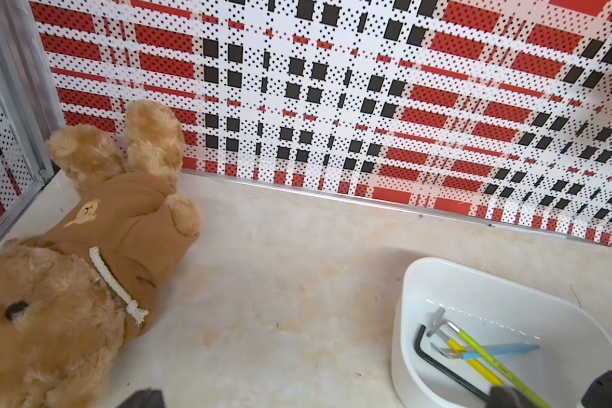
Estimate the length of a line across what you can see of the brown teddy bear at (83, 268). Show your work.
Real span ≈ 13.2 cm
Endpoints: (30, 236), (157, 313)
Span in pixels = √((157 - 30)² + (313 - 236)²) = 149 px
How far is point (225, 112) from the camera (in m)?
0.512
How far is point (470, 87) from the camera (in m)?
0.494
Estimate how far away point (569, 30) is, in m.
0.437
